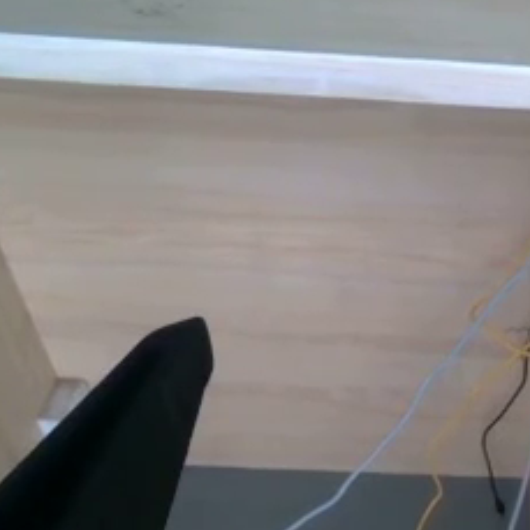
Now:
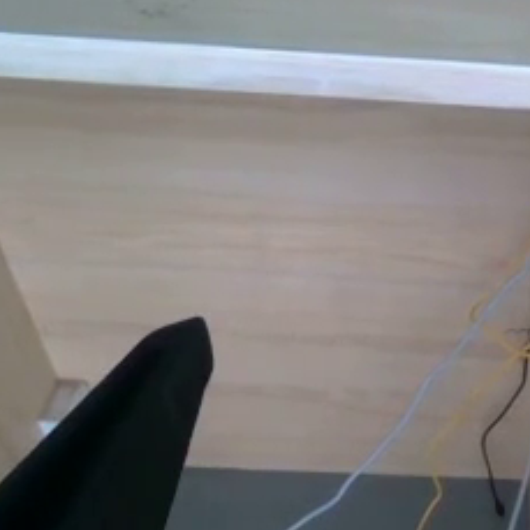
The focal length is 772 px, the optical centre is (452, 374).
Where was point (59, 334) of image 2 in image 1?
[58, 333]
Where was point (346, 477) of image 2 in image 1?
[346, 476]
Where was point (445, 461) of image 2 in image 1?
[446, 460]
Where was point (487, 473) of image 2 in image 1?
[487, 471]
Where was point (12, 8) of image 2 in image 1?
[7, 8]
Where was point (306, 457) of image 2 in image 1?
[306, 456]
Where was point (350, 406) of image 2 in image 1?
[350, 405]
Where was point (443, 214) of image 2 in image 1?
[443, 212]
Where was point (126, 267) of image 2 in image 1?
[125, 266]
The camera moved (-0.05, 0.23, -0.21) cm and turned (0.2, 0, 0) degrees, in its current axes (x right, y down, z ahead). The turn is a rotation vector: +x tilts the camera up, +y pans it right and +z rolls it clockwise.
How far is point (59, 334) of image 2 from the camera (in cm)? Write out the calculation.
Match in image 1: (58, 333)
Lens distortion: small
Without the rotation = (58, 333) rotated by (-0.2, 0, 0) degrees = (58, 336)
Shift in y = 336 - 334 = 2 px, too small to triangulate
Depth ≈ 112.7 cm
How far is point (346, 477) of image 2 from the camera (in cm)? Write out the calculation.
Match in image 1: (346, 476)
Lens distortion: small
Without the rotation = (346, 476) rotated by (-0.2, 0, 0) degrees = (346, 479)
Shift in y = 479 - 477 = 2 px, too small to triangulate
Depth ≈ 132.5 cm
